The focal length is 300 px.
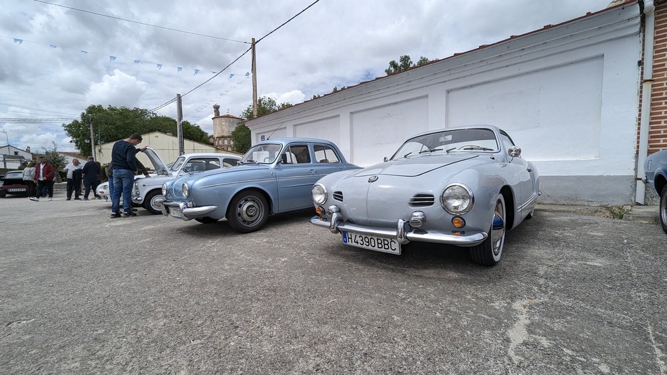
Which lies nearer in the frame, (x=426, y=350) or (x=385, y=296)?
(x=426, y=350)

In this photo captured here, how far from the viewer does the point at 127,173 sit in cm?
621

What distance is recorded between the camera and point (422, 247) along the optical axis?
3.43 meters

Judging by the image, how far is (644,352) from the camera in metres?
1.53

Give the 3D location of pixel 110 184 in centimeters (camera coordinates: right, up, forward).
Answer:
(-536, 6, 711)

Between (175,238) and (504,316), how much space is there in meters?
4.24

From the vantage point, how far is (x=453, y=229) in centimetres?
233

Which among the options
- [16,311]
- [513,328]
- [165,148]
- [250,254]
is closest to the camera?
[513,328]

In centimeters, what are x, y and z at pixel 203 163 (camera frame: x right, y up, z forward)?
(-305, 56, 693)

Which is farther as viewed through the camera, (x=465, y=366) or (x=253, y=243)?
(x=253, y=243)

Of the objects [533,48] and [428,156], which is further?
[533,48]

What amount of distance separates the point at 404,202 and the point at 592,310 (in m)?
1.42

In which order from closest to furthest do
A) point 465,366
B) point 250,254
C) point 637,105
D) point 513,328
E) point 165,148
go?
1. point 465,366
2. point 513,328
3. point 250,254
4. point 637,105
5. point 165,148

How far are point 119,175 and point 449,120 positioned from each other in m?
7.77

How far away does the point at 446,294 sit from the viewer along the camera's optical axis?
2238mm

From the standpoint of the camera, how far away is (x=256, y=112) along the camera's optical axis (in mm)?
16203

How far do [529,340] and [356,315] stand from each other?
3.28 feet

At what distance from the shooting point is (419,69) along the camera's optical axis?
7734 mm

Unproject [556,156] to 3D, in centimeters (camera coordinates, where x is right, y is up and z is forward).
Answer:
(462, 65, 613)

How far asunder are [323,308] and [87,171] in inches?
483

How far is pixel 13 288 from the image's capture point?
2.68m

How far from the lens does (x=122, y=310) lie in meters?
2.16

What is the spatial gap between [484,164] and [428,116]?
5500 mm
